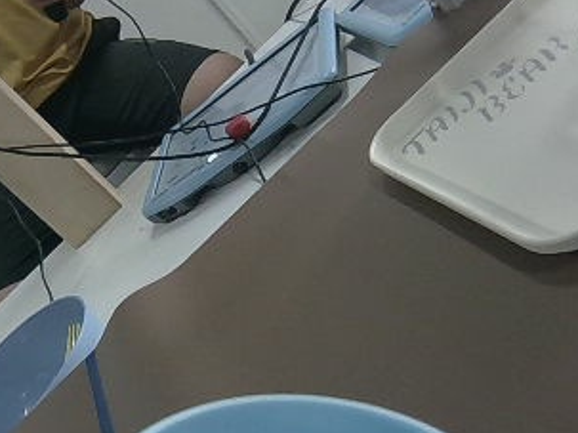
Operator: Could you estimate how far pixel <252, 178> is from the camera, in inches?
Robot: 38.3 in from the camera.
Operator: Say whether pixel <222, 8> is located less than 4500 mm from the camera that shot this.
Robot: yes
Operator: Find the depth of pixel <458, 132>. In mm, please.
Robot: Roughly 518 mm.
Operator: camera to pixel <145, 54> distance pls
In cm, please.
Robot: It's 152.7 cm away.
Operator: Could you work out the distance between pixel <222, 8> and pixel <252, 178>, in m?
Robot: Close to 1.640 m.
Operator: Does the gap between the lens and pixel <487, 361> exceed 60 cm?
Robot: no
